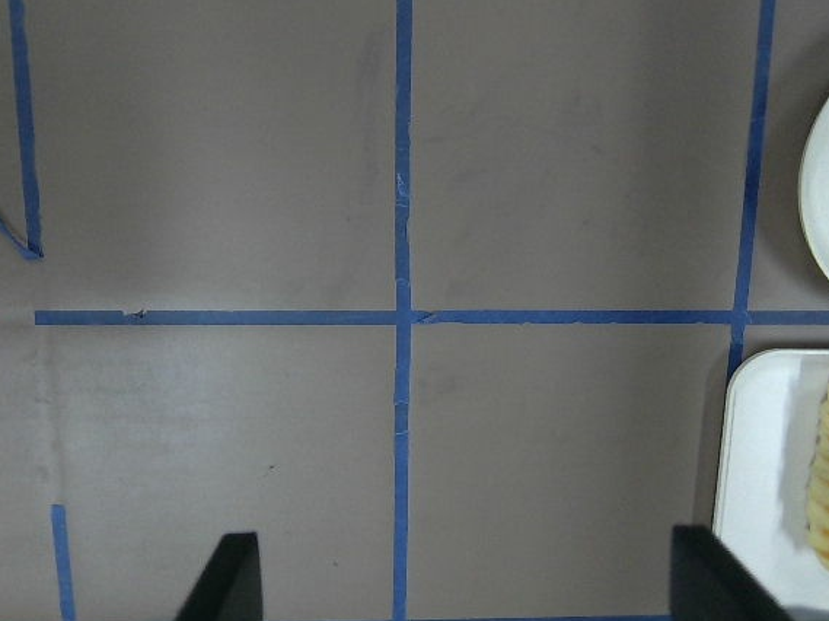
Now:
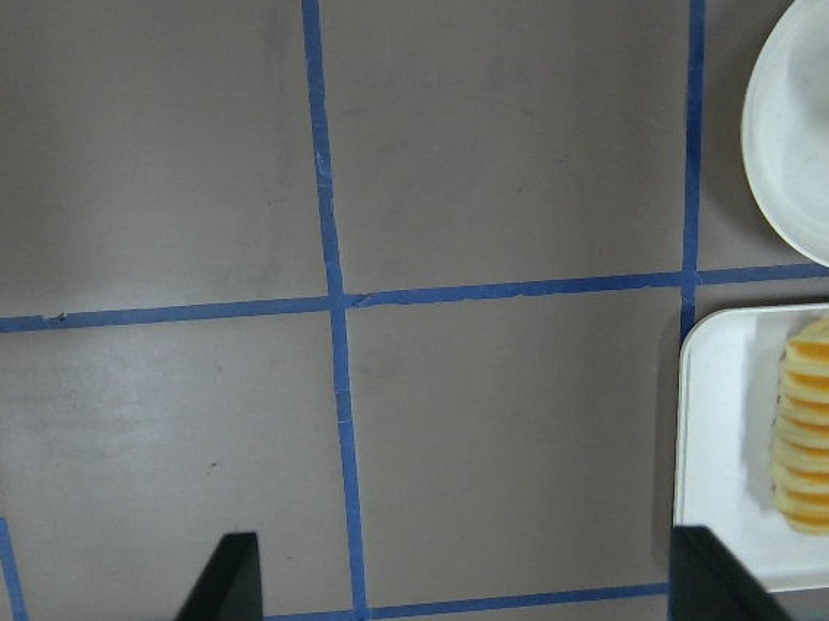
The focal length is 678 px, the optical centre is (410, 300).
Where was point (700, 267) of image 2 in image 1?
[750, 307]
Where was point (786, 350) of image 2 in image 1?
[827, 392]
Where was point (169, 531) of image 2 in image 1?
[222, 529]
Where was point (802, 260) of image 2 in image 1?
out of view
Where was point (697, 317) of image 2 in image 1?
[744, 355]
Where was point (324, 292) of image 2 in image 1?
[392, 306]
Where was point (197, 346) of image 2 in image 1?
[267, 350]
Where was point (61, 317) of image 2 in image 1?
[141, 313]
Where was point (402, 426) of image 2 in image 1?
[456, 441]
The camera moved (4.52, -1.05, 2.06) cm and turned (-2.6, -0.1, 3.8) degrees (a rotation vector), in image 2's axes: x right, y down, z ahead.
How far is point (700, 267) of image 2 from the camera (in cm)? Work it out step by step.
In image 1: (750, 307)
Lens distortion: small
Without the rotation = (750, 307) rotated by (2.6, 0.1, -3.8) degrees = (751, 254)
Parallax in x = 751 - 700 = 51 px
Pixels from centre = 751 - 410 = 341 px
Depth = (focal length · move right - pixels from centre · move ahead) / parallax = (678 · 4.52 - 341 · 2.06) / 51 = (3064.56 - 702.46) / 51 = 2362.1 / 51 = 46.3 cm
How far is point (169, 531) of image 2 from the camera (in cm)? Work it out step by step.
In image 1: (222, 529)
Lens distortion: small
Without the rotation = (222, 529) rotated by (2.6, 0.1, -3.8) degrees = (240, 507)
Parallax in x = 240 - 169 = 71 px
Pixels from centre = 240 - 410 = -170 px
Depth = (focal length · move right - pixels from centre · move ahead) / parallax = (678 · 4.52 - (-170) · 2.06) / 71 = (3064.56 - (-350.2)) / 71 = 3414.76 / 71 = 48.1 cm
